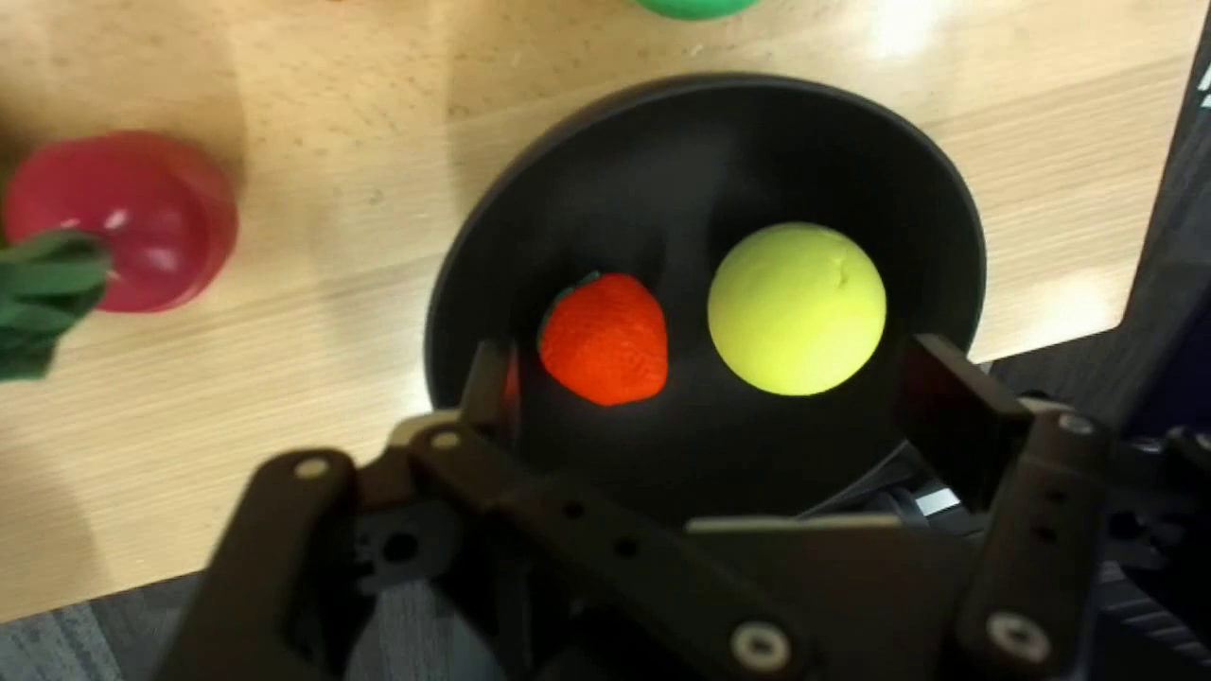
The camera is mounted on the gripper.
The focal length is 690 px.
If this photo were rotated 180 degrees, would the yellow-green ball end up left of centre?
yes
Suppose the yellow-green ball gets bumped leftward in the photo. Does that move it toward the centre?
yes
